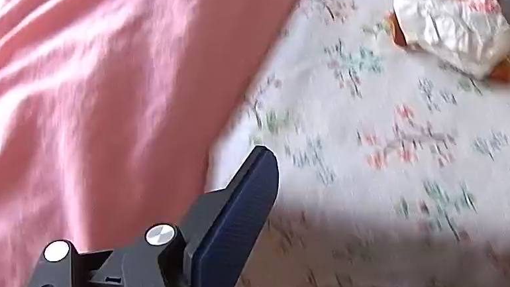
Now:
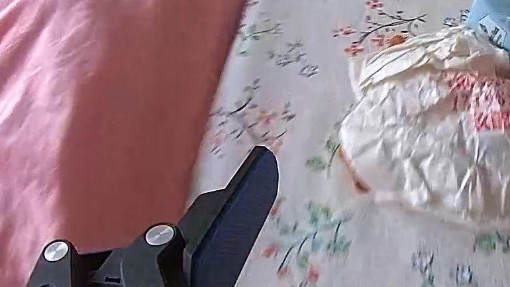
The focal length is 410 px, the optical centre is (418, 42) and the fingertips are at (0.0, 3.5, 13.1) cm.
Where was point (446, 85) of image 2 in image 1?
out of view
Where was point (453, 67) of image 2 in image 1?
out of view
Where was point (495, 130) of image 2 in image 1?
[480, 11]
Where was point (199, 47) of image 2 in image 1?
out of view
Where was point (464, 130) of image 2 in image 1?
[463, 9]
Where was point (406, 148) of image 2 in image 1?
[429, 11]
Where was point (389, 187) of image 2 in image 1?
[416, 31]
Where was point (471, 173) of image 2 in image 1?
[463, 31]
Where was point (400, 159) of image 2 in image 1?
[425, 16]
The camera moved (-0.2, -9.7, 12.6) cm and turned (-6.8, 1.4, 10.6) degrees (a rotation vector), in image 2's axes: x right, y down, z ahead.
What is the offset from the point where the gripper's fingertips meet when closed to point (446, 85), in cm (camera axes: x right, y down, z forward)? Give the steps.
Match in image 1: out of view, so can't triangulate
Depth ≈ 16.2 cm
Right of the camera = (x - centre x) × depth / focal length = (446 - 418) × 16.2 / 410 = 1.1 cm
Down from the camera = (y - centre y) × depth / focal length = (85 - 42) × 16.2 / 410 = 1.7 cm
Offset = (right, down, depth) - fingertips = (1.1, 1.7, 16.2) - (0.0, 3.5, 13.1) = (1.1, -1.8, 3.1) cm
Between the fingers? no
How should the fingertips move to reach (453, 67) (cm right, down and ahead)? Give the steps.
Match in image 1: out of view, so can't triangulate
Depth ≈ 16.5 cm
Right of the camera = (x - centre x) × depth / focal length = (453 - 418) × 16.5 / 410 = 1.4 cm
Down from the camera = (y - centre y) × depth / focal length = (67 - 42) × 16.5 / 410 = 1.0 cm
Offset = (right, down, depth) - fingertips = (1.4, 1.0, 16.5) - (0.0, 3.5, 13.1) = (1.4, -2.5, 3.4) cm
Between the fingers? no
